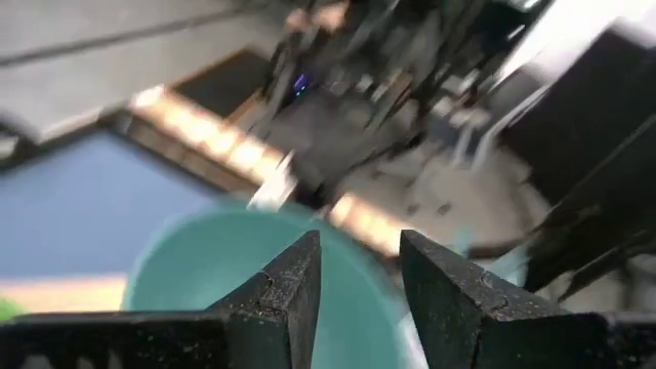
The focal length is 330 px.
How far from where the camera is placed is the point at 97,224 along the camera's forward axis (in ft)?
1.436

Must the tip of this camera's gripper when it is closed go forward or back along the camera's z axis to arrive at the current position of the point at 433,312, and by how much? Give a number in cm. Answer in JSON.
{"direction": "back", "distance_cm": 2.9}

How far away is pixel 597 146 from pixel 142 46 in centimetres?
359.4

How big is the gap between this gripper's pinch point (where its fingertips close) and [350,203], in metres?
0.613

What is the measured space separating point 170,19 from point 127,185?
287.0cm

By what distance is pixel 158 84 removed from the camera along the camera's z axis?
6.649 ft

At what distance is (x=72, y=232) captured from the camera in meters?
0.415

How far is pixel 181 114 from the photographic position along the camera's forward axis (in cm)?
67.9

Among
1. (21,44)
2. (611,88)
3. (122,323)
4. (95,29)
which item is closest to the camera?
(122,323)

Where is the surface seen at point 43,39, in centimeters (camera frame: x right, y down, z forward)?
(-161.5, -83.3, 184.6)

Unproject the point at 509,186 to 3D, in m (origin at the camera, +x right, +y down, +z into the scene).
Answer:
(1.979, -0.017, 3.647)

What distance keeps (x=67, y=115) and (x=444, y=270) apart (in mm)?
1942

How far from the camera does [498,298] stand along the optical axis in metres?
0.062

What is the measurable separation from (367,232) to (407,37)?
1.316ft

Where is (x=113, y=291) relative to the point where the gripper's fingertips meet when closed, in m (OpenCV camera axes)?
(-0.176, 0.060, 0.141)

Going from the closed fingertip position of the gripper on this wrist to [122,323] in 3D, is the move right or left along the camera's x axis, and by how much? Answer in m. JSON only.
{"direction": "left", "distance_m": 0.032}

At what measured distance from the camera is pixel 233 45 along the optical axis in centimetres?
291.7

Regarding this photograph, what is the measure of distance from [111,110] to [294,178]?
0.348 meters

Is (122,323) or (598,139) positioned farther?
(598,139)

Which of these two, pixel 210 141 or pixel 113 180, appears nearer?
pixel 113 180

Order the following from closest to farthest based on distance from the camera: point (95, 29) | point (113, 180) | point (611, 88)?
point (113, 180)
point (95, 29)
point (611, 88)

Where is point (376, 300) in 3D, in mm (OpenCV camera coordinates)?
(31, 78, 228)

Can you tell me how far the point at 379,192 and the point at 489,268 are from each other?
1.870m

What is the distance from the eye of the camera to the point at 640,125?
2.502m

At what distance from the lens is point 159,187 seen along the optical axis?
0.534m

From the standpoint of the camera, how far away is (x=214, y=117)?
6.502 ft

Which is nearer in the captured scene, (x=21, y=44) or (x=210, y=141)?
(x=210, y=141)
